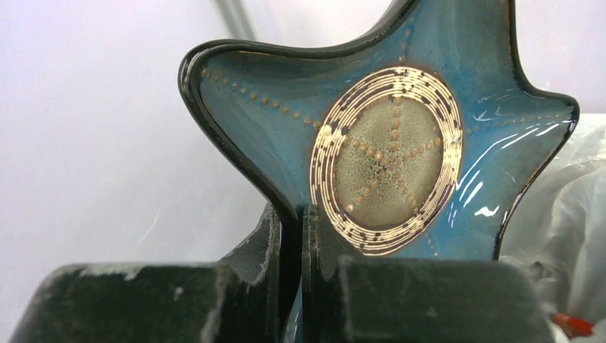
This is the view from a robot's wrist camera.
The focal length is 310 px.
far object pixel <374, 254> vs pixel <598, 191> - pixel <598, 191>
nearer to lens (pixel <528, 234> / pixel <451, 196>) - pixel <451, 196>
depth to pixel <221, 56> - 11.0cm
measured depth of pixel <427, 141> - 17.3cm
